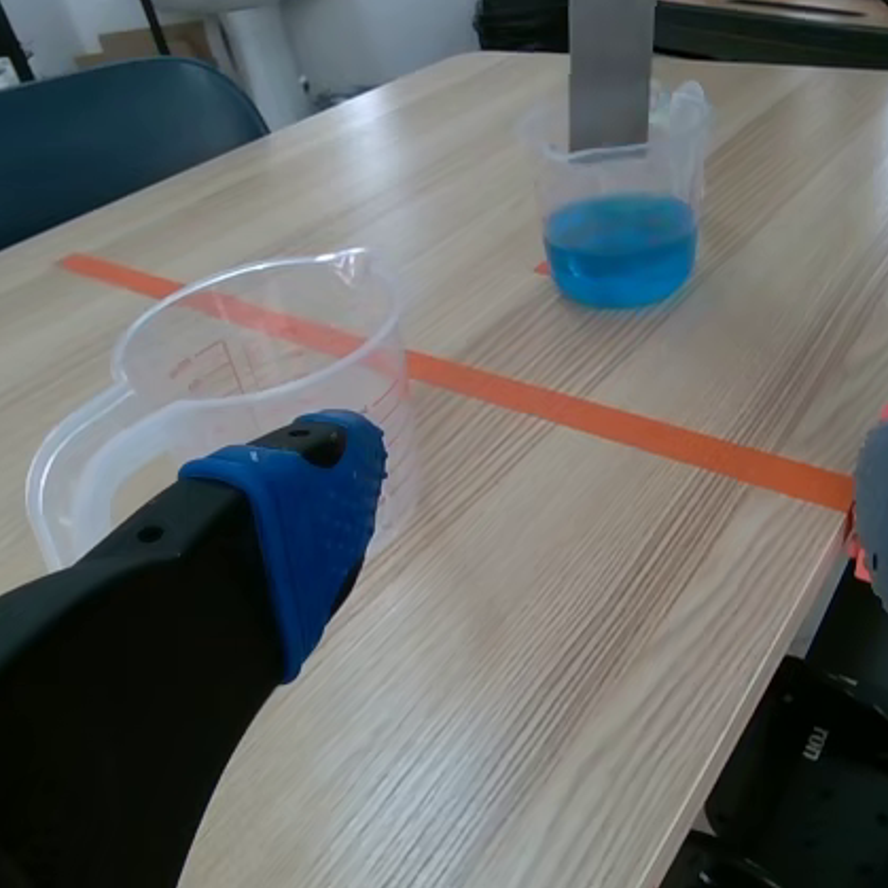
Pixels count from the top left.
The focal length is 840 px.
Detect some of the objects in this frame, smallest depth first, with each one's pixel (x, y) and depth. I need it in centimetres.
- clear plastic measuring cup: [240, 354]; 30.2 cm
- orange tape strip: [804, 482]; 30.8 cm
- clear plastic measuring cup: [619, 225]; 38.7 cm
- cardboard box: [183, 39]; 223.4 cm

